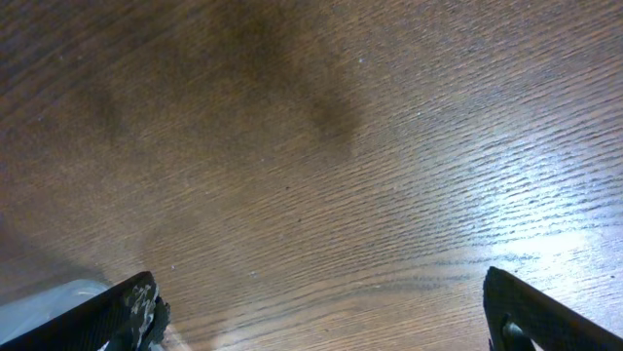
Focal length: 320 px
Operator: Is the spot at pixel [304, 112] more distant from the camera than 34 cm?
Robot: no
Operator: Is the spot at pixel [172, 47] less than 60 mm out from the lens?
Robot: no
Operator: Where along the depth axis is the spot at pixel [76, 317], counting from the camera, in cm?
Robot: 6.5 cm
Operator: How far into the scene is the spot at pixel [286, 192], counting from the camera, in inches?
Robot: 6.1 in
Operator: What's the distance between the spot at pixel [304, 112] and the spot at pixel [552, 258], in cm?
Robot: 14.3 cm
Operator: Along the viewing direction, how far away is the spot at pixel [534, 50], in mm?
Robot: 121 mm
